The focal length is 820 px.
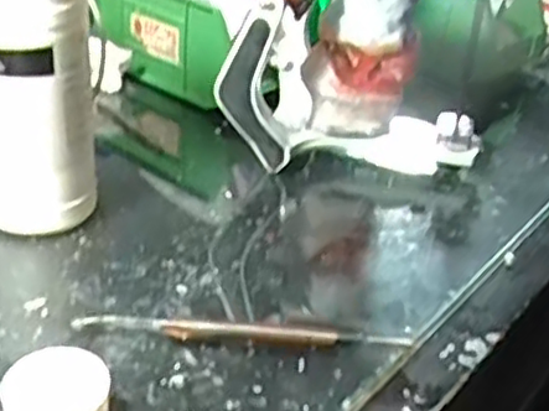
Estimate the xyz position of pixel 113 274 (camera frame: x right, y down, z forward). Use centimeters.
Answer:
(-9.2, 3.9, 47.3)

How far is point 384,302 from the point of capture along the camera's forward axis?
47.0 cm

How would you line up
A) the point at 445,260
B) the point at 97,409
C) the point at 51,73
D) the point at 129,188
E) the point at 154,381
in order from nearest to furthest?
the point at 97,409 → the point at 154,381 → the point at 51,73 → the point at 445,260 → the point at 129,188

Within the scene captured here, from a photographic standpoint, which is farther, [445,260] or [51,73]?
[445,260]

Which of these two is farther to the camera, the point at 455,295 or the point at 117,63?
the point at 117,63

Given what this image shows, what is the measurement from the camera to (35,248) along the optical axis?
49.1 centimetres

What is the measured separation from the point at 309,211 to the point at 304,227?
14mm

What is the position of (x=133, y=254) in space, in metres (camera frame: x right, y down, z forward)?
(-0.084, 0.029, 0.490)

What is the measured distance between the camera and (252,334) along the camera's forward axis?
0.422 metres

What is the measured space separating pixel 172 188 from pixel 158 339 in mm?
346

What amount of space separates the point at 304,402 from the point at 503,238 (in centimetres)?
20.8

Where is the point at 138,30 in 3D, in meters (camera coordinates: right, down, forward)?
(-0.115, -0.148, 0.694)

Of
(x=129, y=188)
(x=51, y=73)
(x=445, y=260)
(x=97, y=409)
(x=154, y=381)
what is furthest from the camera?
(x=129, y=188)

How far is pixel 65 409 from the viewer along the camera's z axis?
35.9cm

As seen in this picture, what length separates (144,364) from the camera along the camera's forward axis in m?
0.411

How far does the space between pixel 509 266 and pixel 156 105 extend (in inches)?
13.52

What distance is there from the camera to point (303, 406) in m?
0.391

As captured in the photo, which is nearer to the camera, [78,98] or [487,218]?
[78,98]

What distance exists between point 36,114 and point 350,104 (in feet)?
0.720

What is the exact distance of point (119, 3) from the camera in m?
0.694

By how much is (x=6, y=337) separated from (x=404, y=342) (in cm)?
20.5

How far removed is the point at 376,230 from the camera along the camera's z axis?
538 millimetres

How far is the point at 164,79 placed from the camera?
0.693 meters
